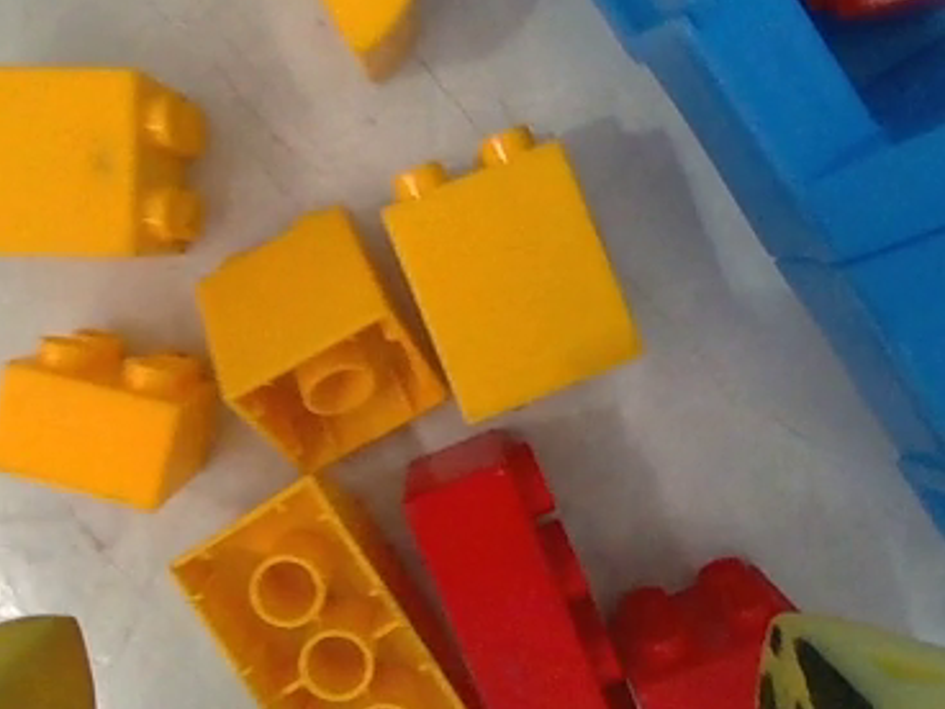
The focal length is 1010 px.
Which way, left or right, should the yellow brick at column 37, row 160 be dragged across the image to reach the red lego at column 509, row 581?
right
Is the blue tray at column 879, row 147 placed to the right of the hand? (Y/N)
Y
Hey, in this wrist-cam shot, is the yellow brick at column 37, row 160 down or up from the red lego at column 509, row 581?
up
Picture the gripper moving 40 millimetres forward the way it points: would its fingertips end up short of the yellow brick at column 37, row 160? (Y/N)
Y
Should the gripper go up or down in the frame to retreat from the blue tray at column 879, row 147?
down
